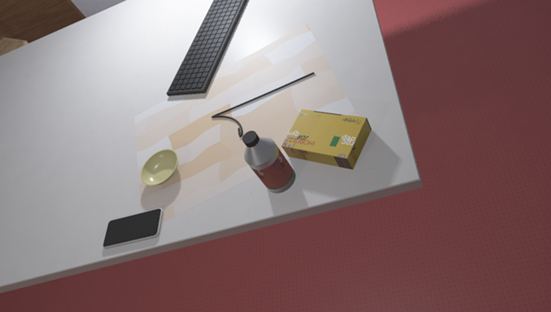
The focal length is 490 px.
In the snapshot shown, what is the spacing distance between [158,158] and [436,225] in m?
0.874

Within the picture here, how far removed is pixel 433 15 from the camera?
205.6cm

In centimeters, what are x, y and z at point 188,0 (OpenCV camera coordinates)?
(-29.4, -52.3, 164.1)

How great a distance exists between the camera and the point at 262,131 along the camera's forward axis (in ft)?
3.709

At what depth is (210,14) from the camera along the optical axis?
4.908ft

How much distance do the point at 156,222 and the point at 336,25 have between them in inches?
25.94

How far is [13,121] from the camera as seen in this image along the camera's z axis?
1652 millimetres

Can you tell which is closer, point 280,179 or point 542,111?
point 280,179

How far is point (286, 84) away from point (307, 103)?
8.9cm

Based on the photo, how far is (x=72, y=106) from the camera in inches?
60.98

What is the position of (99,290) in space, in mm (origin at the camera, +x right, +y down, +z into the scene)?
(-693, 532, 1926)

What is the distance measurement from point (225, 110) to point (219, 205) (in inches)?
10.94

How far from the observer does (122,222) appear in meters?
1.133

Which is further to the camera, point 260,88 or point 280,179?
point 260,88

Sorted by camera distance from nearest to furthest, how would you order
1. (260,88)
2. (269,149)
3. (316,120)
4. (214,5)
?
(269,149)
(316,120)
(260,88)
(214,5)

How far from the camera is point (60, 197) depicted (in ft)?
4.268

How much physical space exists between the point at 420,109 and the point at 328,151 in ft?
3.124

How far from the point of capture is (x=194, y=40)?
1445mm

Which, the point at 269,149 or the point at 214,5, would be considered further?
the point at 214,5

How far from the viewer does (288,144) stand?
1.018 meters

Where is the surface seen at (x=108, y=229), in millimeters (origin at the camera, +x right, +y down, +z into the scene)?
(-388, 172, 1138)

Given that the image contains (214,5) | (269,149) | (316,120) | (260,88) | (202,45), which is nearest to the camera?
(269,149)

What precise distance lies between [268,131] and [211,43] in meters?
0.422
